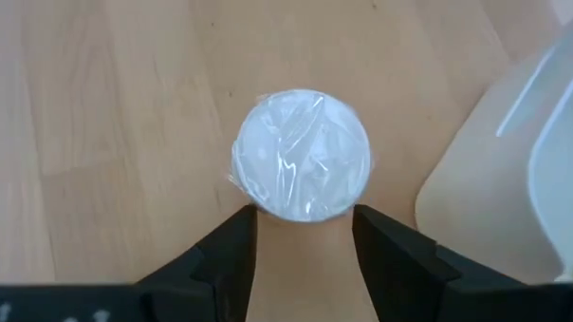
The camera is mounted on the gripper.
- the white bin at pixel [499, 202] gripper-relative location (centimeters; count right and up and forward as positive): (+6, +1, -1)
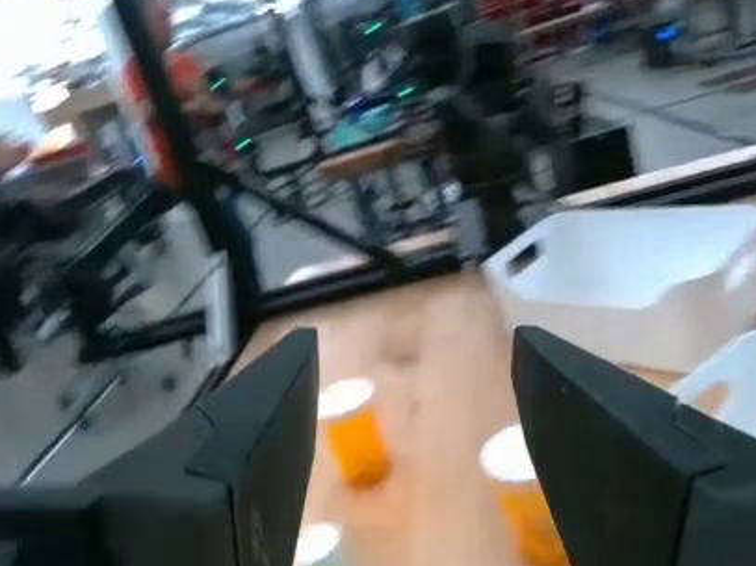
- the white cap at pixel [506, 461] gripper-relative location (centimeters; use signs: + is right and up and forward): (+6, -16, +16)
